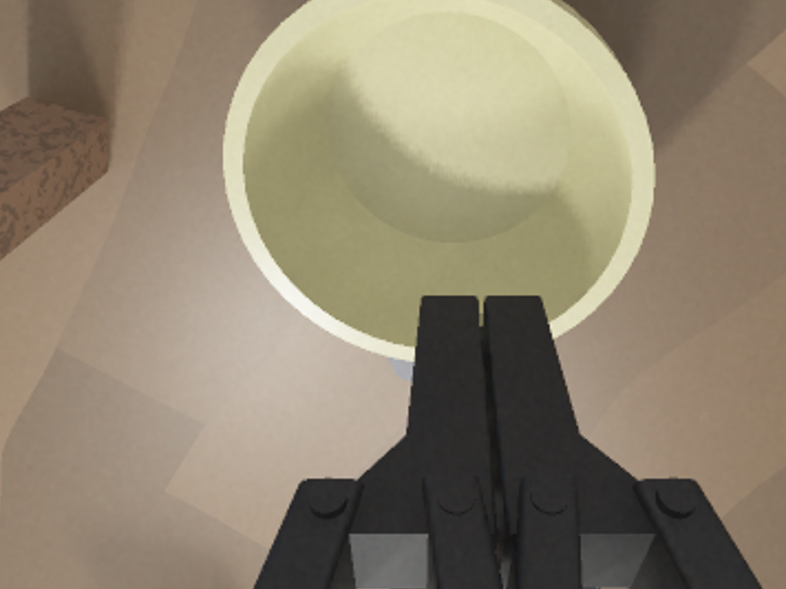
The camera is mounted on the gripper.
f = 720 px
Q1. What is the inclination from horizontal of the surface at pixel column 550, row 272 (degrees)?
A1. 76 degrees.

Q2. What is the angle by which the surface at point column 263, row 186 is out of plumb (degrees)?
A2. 5 degrees.

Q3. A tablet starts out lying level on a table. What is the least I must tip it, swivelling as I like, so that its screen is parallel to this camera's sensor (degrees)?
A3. 35 degrees.

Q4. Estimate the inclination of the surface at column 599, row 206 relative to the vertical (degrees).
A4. 16 degrees.

